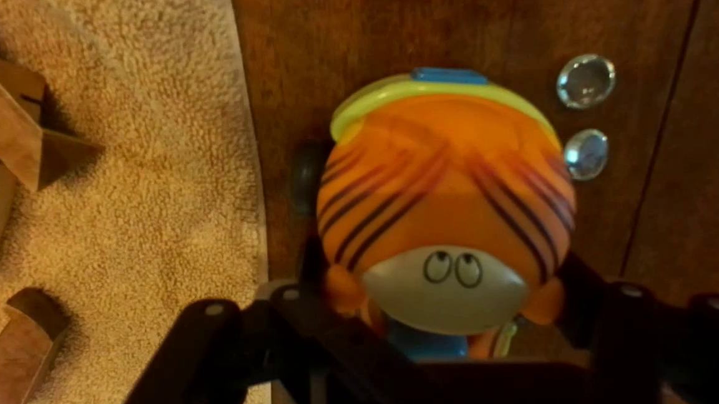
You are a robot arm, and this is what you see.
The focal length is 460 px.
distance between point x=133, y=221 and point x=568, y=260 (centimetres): 16
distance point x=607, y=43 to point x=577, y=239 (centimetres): 8
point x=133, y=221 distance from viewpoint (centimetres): 19
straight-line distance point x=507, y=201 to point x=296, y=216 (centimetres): 10
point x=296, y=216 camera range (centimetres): 19
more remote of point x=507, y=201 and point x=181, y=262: point x=181, y=262
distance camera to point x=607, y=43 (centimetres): 16
